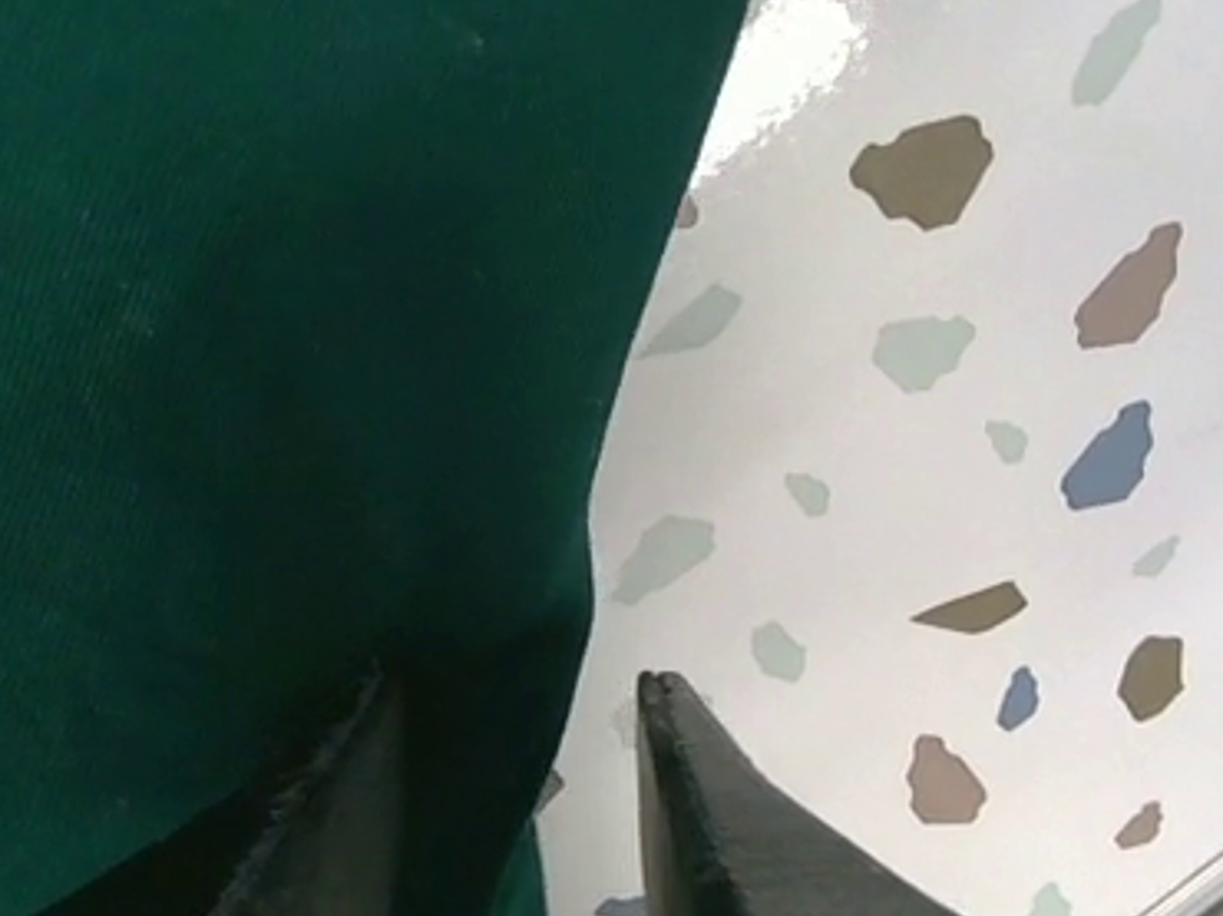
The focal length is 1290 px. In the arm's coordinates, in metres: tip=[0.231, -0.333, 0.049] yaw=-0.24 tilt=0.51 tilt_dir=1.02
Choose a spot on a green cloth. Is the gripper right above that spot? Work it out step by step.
Green cloth: at (114, 117)
Where the gripper would land: (501, 616)
Gap right in the image ≈ -0.041 m
Gap up in the image ≈ 0.062 m
Image right, in the arm's axes = (cos(yaw), sin(yaw)) = (cos(-0.24), sin(-0.24)) = (0.971, -0.238)
Image up, in the arm's axes = (-sin(yaw), cos(yaw)) = (0.238, 0.971)
Move = gap right × image right + gap up × image up = -0.041 × (0.971, -0.238) + 0.062 × (0.238, 0.971) = (-0.025, 0.070) m
New position = tip + move = (0.231, -0.333) + (-0.025, 0.070) = (0.206, -0.263) m
Distance to move = √((-0.025)² + 0.070²) = 0.074 m
Lined up (within 0.02 m)? 0.074 ≥ 0.02, so no
